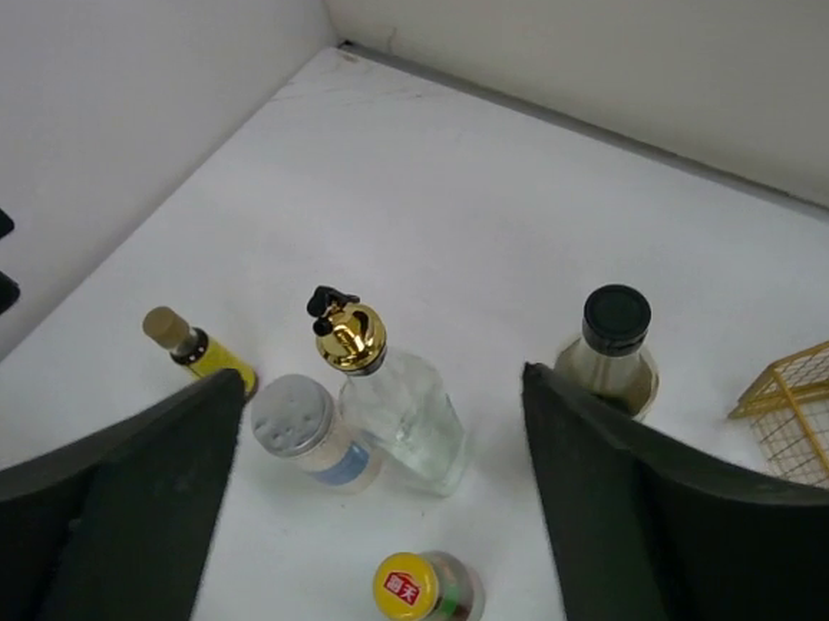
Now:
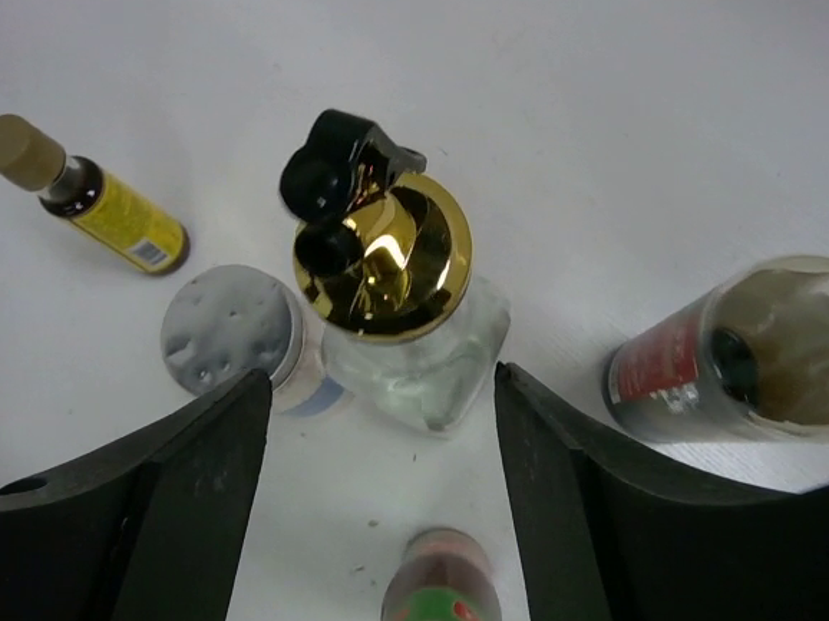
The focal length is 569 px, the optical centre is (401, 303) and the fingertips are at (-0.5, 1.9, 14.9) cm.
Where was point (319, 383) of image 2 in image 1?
[345, 450]
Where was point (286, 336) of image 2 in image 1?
[322, 410]
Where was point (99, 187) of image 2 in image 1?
[206, 345]
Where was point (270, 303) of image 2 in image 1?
[312, 394]
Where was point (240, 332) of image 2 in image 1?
[296, 410]
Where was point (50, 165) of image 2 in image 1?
[181, 334]
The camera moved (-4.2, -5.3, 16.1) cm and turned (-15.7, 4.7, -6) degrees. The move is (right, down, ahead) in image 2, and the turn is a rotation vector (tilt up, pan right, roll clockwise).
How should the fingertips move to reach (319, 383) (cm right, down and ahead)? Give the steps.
Match in image 1: (345, 450)
Lens distortion: small
With the camera's turn undone = (345, 450) rotated by (15.7, -4.7, 6) degrees = (293, 283)
Shift in y = 283 − 383 = -100 px
Pixels from centre = 283 − 303 = -20 px
Depth = (focal length × move down − pixels from centre × move ahead) ÷ shift = (569 × (-5.3) − (-20) × 16.1) ÷ (-100) = (-3015.7 − (-322)) ÷ (-100) = -2693.7 ÷ (-100) = 26.9 cm
Right of the camera = (x − centre x) × depth ÷ focal length = (319 − 401) × 26.9 ÷ 569 = -3.9 cm
Down from the camera = (y − centre y) × depth ÷ focal length = (383 − 303) × 26.9 ÷ 569 = 3.8 cm
From the fingertips = (right, down, depth) − fingertips = (-3.9, 3.8, 26.9) − (-0.5, 1.9, 14.9) = (-3.4, 1.9, 12.0) cm
Would closing now pinch that exact spot? no
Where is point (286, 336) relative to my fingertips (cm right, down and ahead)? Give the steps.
Match in image 1: (322, 410)
Lens distortion: small
With the camera's turn undone = (322, 410) rotated by (15.7, -4.7, 6) degrees = (272, 242)
Shift in y = 242 − 336 = -94 px
Pixels from centre = 242 − 303 = -61 px
Depth = (focal length × move down − pixels from centre × move ahead) ÷ shift = (569 × (-5.3) − (-61) × 16.1) ÷ (-94) = (-3015.7 − (-982.1)) ÷ (-94) = -2033.6 ÷ (-94) = 21.6 cm
Right of the camera = (x − centre x) × depth ÷ focal length = (286 − 401) × 21.6 ÷ 569 = -4.4 cm
Down from the camera = (y − centre y) × depth ÷ focal length = (336 − 303) × 21.6 ÷ 569 = 1.3 cm
From the fingertips = (right, down, depth) − fingertips = (-4.4, 1.3, 21.6) − (-0.5, 1.9, 14.9) = (-3.9, -0.6, 6.7) cm
Would closing now pinch that exact spot? no
